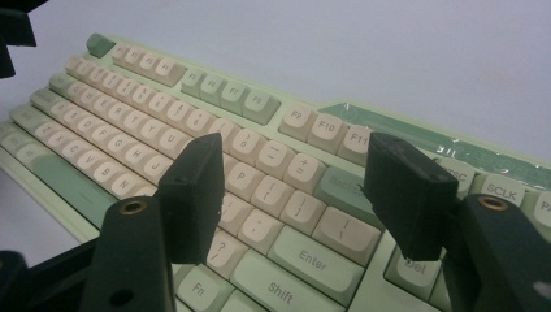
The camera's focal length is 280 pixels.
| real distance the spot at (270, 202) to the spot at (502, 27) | 24.0 centimetres. |
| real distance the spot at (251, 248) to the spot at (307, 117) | 7.6 centimetres. |
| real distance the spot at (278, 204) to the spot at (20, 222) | 19.2 centimetres. |
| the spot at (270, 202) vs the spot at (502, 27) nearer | The spot at (270, 202). |
